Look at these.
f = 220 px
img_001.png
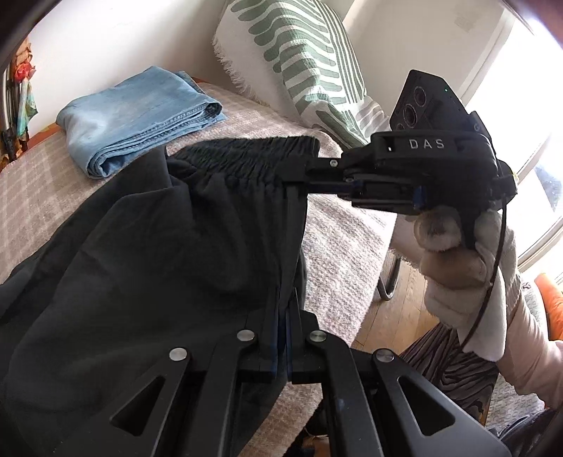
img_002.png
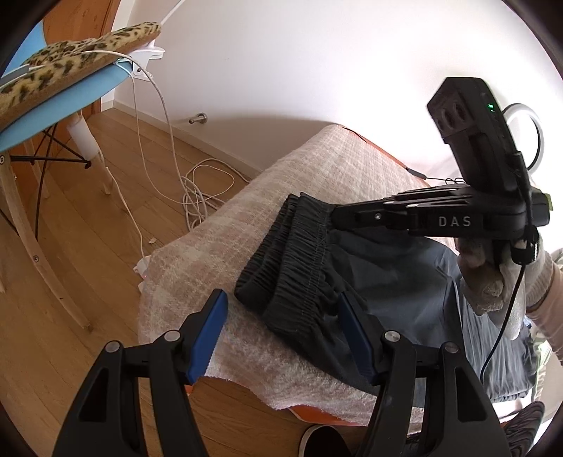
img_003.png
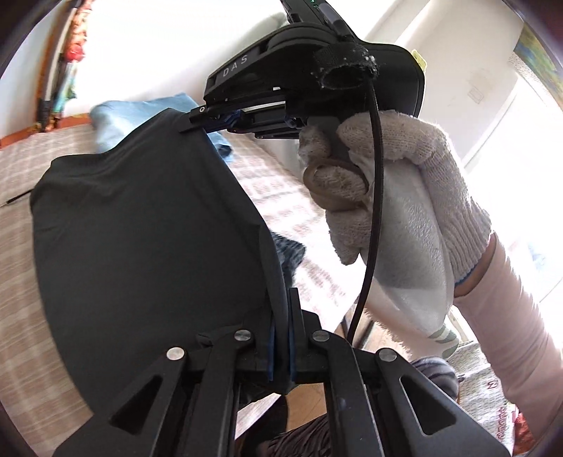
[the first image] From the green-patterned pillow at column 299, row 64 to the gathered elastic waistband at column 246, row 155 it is 39.0 centimeters.
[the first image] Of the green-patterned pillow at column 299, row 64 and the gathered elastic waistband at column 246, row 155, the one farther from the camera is the green-patterned pillow.
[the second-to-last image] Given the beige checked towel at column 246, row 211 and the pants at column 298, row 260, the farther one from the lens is the beige checked towel.
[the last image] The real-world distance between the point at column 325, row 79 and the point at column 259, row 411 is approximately 24.8 centimeters.
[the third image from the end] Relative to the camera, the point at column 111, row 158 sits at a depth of 18.1 centimeters.
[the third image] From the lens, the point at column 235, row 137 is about 50.7 centimeters away.
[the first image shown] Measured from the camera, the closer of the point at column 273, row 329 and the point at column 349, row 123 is the point at column 273, row 329.
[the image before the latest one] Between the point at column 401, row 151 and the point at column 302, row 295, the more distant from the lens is the point at column 401, row 151.
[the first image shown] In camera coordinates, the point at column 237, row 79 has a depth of 41.6 centimeters.
